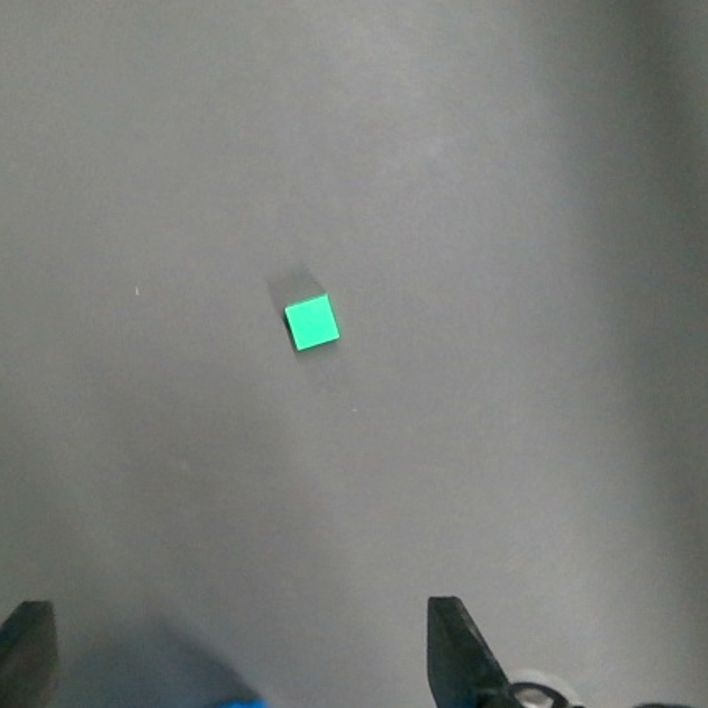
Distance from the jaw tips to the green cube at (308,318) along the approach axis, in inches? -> 14.0
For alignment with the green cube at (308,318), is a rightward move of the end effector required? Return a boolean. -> True
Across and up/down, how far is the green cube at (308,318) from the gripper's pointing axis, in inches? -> 1.2 to the right, 3.8 up
